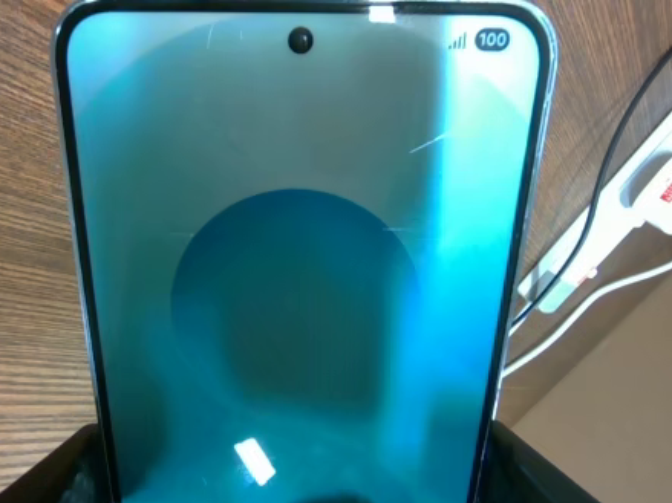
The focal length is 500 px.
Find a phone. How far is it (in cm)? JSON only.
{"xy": [303, 136], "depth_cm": 7.4}
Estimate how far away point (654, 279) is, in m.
0.664
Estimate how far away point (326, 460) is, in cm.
9.3
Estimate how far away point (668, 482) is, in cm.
65.7
